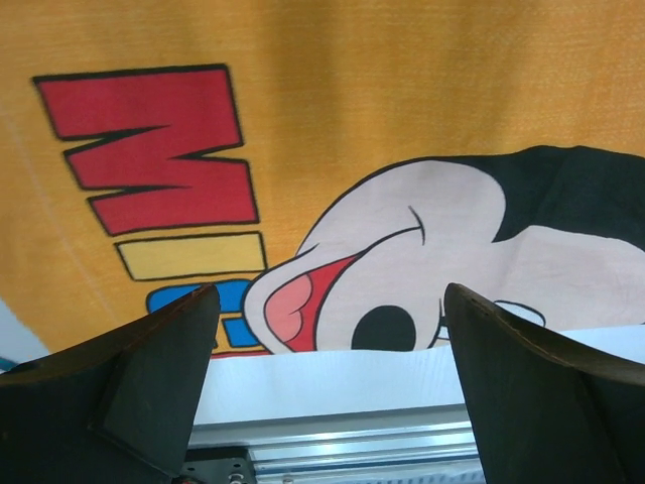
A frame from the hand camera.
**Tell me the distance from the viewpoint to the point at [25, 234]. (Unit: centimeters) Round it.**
19 cm

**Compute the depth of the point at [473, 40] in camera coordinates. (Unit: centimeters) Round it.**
14 cm

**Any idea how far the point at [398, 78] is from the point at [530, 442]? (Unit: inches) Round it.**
5 in

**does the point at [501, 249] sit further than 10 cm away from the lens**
yes

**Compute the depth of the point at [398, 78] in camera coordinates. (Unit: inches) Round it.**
6 in

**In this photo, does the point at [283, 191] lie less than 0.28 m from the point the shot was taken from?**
yes

